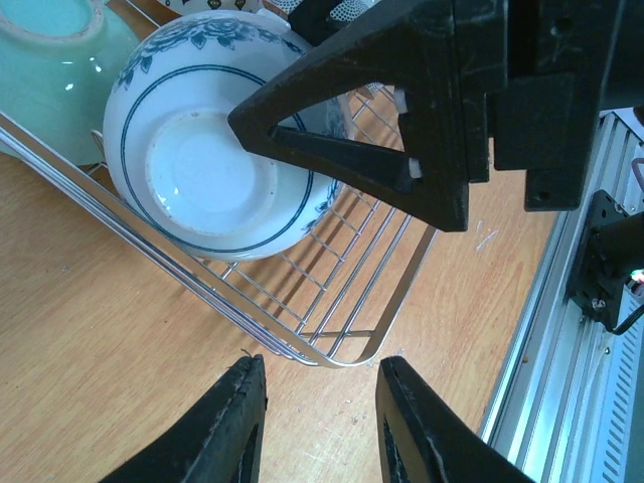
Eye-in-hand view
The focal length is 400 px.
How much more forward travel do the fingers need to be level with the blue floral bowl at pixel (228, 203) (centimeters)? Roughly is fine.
7 centimeters
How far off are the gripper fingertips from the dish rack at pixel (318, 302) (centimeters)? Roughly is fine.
22 centimeters
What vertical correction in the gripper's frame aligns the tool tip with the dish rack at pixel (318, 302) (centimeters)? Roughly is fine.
Down: 11 centimeters
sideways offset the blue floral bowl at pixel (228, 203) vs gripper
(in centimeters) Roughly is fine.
Left: 4 centimeters
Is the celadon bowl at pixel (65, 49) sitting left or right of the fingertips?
Left
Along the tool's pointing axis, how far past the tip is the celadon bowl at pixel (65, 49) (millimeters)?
154 millimeters
